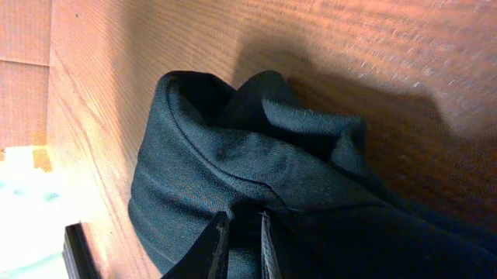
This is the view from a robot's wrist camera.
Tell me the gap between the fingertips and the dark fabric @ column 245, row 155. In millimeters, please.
Roughly 29 mm.
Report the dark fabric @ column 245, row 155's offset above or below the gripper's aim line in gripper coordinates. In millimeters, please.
28 mm up.
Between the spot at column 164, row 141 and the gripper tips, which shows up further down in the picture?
The gripper tips.
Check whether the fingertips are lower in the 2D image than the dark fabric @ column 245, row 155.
Yes.
